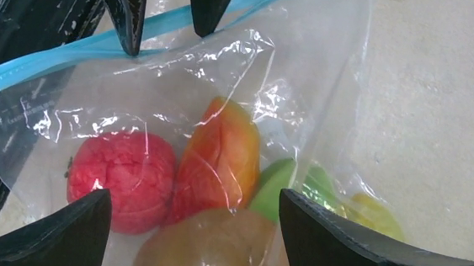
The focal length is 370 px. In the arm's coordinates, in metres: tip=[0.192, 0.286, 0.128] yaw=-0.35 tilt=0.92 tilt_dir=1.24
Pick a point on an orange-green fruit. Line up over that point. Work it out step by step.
Orange-green fruit: at (216, 174)
Where the gripper would land: (197, 186)
Error right in the image ~ 0.011 m
Error up in the image ~ 0.007 m
Image right, in the arm's axes = (cos(yaw), sin(yaw)) = (cos(-0.35), sin(-0.35)) = (0.939, -0.343)
Image up, in the arm's axes = (-sin(yaw), cos(yaw)) = (0.343, 0.939)
Move = error right * image right + error up * image up = 0.011 * (0.939, -0.343) + 0.007 * (0.343, 0.939) = (0.013, 0.003) m
Target = tip + move = (0.192, 0.286) + (0.013, 0.003) = (0.205, 0.289) m
Distance to move = sqrt(0.013**2 + 0.003**2) = 0.013 m
Already lined up (within 0.02 m)? 0.013 < 0.02, so yes
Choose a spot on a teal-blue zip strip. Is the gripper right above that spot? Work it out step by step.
Teal-blue zip strip: at (98, 47)
Where the gripper would land: (197, 186)
Error right in the image ~ -0.054 m
Error up in the image ~ 0.076 m
Image right, in the arm's axes = (cos(yaw), sin(yaw)) = (cos(-0.35), sin(-0.35)) = (0.939, -0.343)
Image up, in the arm's axes = (-sin(yaw), cos(yaw)) = (0.343, 0.939)
Move = error right * image right + error up * image up = -0.054 * (0.939, -0.343) + 0.076 * (0.343, 0.939) = (-0.025, 0.090) m
Target = tip + move = (0.192, 0.286) + (-0.025, 0.090) = (0.167, 0.376) m
Distance to move = sqrt((-0.025)**2 + 0.090**2) = 0.093 m
Lined up (within 0.02 m)? 0.093 >= 0.02, so no
